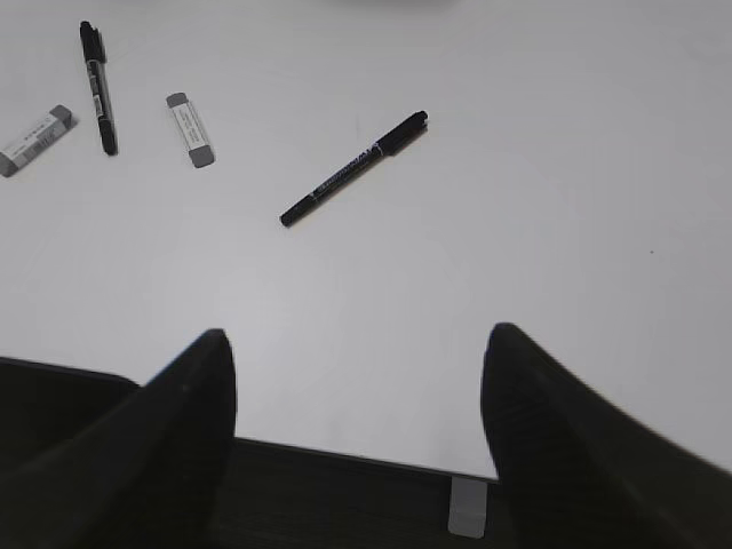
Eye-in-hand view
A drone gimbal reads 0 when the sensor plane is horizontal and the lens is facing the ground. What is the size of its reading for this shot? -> 26°
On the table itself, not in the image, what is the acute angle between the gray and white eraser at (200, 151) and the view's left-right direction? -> 64°
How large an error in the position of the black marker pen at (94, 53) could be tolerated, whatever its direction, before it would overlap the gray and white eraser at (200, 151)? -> 39 millimetres
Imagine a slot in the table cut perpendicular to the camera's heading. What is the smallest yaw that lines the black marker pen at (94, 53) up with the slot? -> 70°
